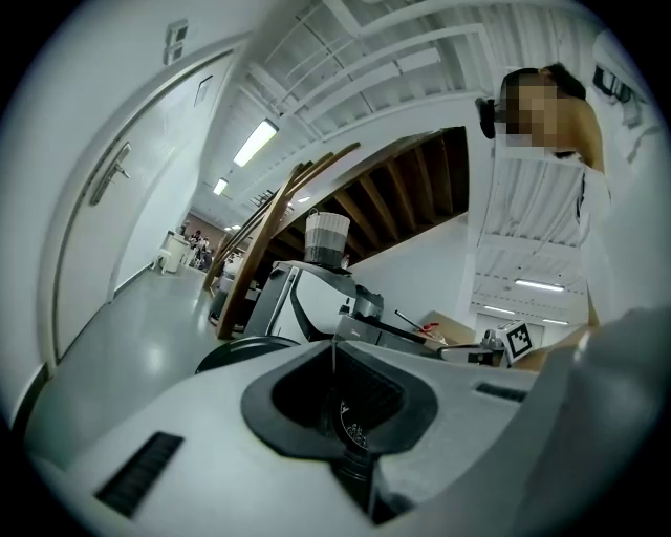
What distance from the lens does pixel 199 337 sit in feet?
4.14

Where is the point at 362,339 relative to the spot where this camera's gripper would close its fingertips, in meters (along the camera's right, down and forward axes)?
(0.105, 0.238, 0.490)

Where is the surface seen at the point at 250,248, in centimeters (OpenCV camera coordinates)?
(-93.9, -21.5, 163.7)

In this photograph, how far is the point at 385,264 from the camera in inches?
89.29

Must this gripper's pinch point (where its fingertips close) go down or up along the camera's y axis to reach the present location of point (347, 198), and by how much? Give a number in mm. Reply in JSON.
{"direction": "up", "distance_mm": 753}

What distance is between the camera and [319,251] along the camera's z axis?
1.24 metres

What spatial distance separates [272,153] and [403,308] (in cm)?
292.9

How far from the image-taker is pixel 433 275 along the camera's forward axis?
186.9cm

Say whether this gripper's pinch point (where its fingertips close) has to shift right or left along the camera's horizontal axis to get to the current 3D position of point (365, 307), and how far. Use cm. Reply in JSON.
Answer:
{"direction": "right", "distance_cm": 31.4}

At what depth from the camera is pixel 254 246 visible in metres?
1.61

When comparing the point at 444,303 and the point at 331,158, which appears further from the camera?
the point at 444,303

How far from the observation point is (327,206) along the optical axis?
1.60m

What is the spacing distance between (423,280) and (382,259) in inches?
26.29

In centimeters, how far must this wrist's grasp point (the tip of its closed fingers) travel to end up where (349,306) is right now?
109.7

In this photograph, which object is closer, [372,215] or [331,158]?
[331,158]

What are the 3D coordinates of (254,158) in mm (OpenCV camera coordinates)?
(-1349, -1832, 2196)

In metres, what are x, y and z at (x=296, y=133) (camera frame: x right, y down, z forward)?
(-0.477, -1.675, 1.606)

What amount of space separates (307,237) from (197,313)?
189.3 cm

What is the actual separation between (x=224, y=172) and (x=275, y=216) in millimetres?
2502

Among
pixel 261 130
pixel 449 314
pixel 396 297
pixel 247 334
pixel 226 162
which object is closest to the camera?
pixel 247 334

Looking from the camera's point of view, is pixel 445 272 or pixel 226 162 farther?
pixel 226 162

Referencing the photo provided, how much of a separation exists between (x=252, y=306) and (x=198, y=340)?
821mm

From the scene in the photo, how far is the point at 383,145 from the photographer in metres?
1.27

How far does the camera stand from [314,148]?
1760mm

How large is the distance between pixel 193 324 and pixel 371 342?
1985mm

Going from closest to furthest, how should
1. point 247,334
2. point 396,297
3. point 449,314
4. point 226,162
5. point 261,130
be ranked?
point 247,334
point 261,130
point 449,314
point 396,297
point 226,162

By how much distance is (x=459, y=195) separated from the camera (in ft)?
5.28
